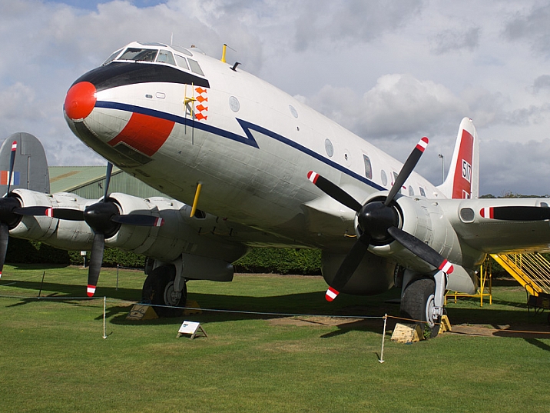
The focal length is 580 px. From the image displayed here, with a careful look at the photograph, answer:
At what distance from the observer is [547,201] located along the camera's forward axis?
10917 mm

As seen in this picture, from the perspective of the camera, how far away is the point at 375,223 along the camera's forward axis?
1055 cm

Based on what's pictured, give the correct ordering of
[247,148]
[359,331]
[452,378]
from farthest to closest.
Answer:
[359,331], [247,148], [452,378]

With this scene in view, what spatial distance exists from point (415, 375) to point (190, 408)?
3434 mm

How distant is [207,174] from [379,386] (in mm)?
4659

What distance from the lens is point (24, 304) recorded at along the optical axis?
16.7 metres

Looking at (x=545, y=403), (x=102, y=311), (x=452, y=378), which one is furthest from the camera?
(x=102, y=311)

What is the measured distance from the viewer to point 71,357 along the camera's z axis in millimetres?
9686

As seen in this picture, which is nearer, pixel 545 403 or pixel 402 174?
pixel 545 403

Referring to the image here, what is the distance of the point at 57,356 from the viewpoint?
9729 millimetres

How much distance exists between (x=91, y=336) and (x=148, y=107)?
16.2 ft

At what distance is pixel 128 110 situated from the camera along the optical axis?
926 centimetres

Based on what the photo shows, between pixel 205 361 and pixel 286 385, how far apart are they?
199 centimetres

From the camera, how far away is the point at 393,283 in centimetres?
1469

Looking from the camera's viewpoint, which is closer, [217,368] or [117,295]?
[217,368]

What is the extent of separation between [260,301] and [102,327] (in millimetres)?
7179

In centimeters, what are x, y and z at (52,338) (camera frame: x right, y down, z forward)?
(-425, 251, 1146)

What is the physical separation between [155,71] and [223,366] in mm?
4914

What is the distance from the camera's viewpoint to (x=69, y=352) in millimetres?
10055

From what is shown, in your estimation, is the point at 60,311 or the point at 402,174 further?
the point at 60,311

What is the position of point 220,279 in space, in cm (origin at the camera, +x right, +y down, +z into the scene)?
(-143, 190, 1538)

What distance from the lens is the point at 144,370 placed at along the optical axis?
8747mm

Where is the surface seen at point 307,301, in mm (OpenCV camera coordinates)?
(1079, 3122, 19183)
